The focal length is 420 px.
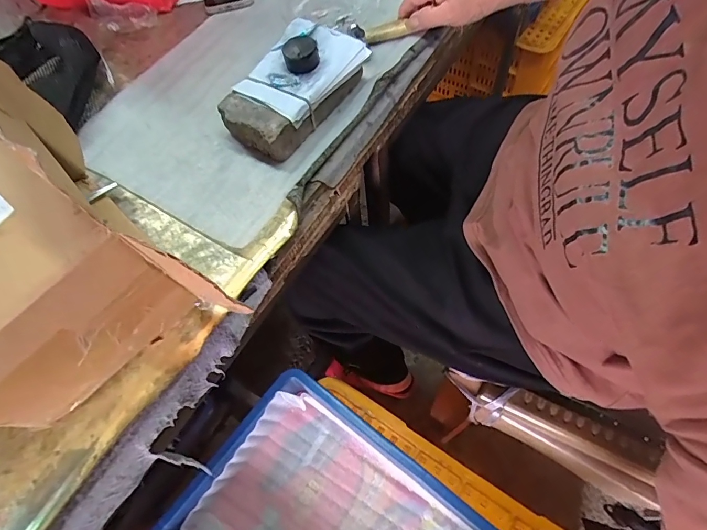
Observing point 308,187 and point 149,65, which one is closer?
point 308,187

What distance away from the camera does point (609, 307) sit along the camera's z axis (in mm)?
230

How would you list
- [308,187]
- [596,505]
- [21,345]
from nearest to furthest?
[21,345] → [308,187] → [596,505]

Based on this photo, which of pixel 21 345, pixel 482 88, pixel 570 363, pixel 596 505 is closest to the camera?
pixel 21 345

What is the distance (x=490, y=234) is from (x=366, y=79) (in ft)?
0.790

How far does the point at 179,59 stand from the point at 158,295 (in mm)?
373

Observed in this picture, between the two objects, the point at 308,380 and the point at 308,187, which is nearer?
the point at 308,187

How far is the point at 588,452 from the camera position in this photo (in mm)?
423

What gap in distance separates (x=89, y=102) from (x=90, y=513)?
47.1 centimetres

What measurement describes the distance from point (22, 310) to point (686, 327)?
35.7 centimetres

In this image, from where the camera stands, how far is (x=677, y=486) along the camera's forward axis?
0.696 ft

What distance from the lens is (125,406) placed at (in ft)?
1.133

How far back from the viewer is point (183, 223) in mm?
430

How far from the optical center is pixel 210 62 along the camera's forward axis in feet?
1.750

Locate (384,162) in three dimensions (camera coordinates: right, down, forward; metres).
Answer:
(0.040, -0.134, 0.543)

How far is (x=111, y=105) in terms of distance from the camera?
1.733 ft

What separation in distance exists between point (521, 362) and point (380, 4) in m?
0.472

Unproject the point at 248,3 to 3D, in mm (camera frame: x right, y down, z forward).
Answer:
(-145, -360, 574)

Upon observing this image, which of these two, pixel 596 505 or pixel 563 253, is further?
pixel 596 505

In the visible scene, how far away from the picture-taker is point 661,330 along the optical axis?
0.672ft

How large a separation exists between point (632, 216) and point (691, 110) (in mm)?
57

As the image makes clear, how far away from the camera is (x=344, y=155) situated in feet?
1.495

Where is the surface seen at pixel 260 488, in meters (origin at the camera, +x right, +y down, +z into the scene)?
(-0.122, 0.293, 0.545)
